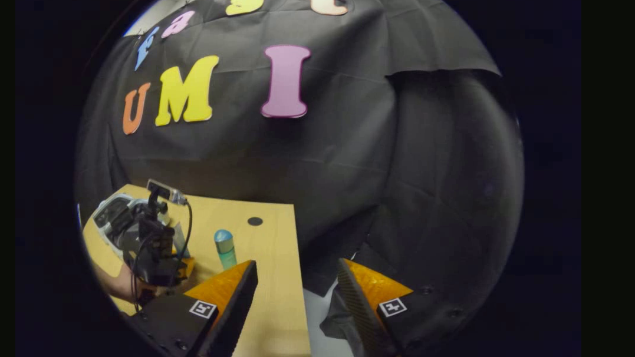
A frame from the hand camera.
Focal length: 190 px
* **point (334, 201) distance from viewpoint:** 82.8cm
* **distance camera to point (328, 212):** 84.2cm
* **true distance point (334, 201) to point (374, 178):** 20.6cm
* **front-most of point (398, 68), point (374, 178):** point (398, 68)
* **more distant: point (308, 110) or point (427, 167):** point (308, 110)
* **point (427, 167) → point (328, 212) length:** 47.0cm
* **point (355, 96) depth from viewpoint:** 68.7cm
